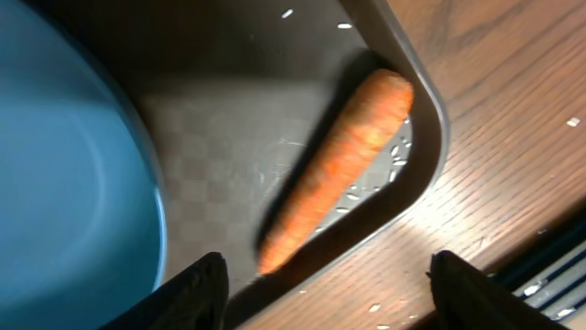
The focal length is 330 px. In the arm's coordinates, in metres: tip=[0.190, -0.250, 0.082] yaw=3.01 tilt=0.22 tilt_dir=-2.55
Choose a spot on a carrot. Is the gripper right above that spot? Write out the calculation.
Carrot: at (377, 109)
Going straight down, the gripper lands at: (297, 165)
Offset right in the picture ≈ 0.037 m
Offset up in the picture ≈ 0.033 m
Picture right, in the arm's axes = (cos(yaw), sin(yaw)) = (cos(3.01), sin(3.01)) = (-0.991, 0.131)
Picture up, in the arm's axes = (-sin(yaw), cos(yaw)) = (-0.131, -0.991)
Move = offset right × picture right + offset up × picture up = 0.037 × (-0.991, 0.131) + 0.033 × (-0.131, -0.991) = (-0.041, -0.028) m
Goal = tip + move = (0.190, -0.250) + (-0.041, -0.028) = (0.149, -0.278) m
Distance to move = √((-0.041)² + (-0.028)²) = 0.050 m
Lined up (within 0.02 m)? 0.050 ≥ 0.02, so no
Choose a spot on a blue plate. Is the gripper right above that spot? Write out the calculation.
Blue plate: at (84, 233)
Going straight down, the gripper lands at: (297, 165)
Offset right in the picture ≈ -0.110 m
Offset up in the picture ≈ -0.031 m
Picture right, in the arm's axes = (cos(yaw), sin(yaw)) = (cos(3.01), sin(3.01)) = (-0.991, 0.131)
Picture up, in the arm's axes = (-sin(yaw), cos(yaw)) = (-0.131, -0.991)
Move = offset right × picture right + offset up × picture up = -0.110 × (-0.991, 0.131) + (-0.031) × (-0.131, -0.991) = (0.113, 0.016) m
Goal = tip + move = (0.190, -0.250) + (0.113, 0.016) = (0.303, -0.234) m
Distance to move = √(0.113² + 0.016²) = 0.114 m
Lined up (within 0.02 m)? 0.114 ≥ 0.02, so no
